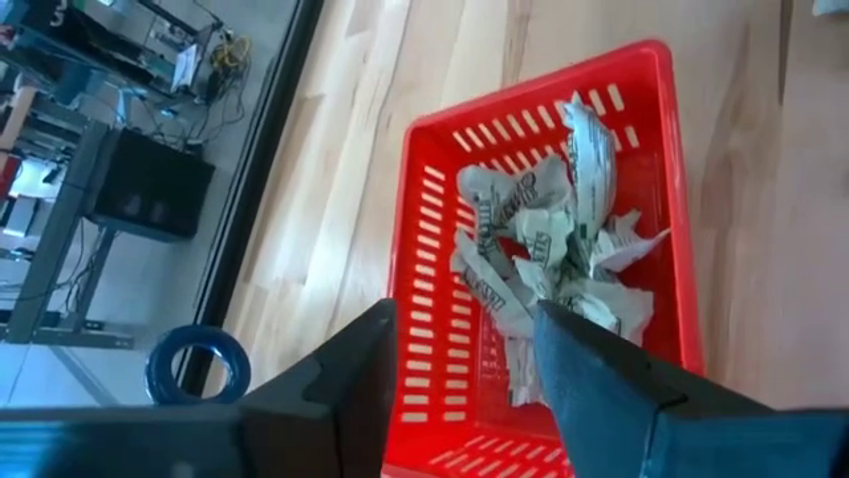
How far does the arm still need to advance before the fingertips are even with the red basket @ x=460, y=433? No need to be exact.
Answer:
approximately 5 centimetres
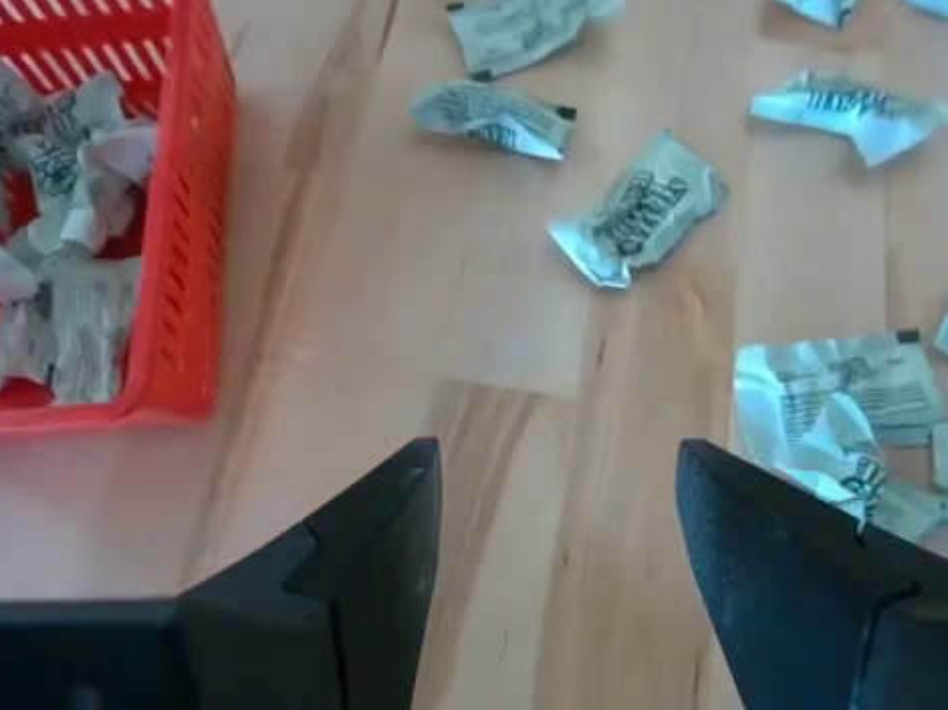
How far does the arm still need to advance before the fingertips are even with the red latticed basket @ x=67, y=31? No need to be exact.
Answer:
approximately 14 centimetres
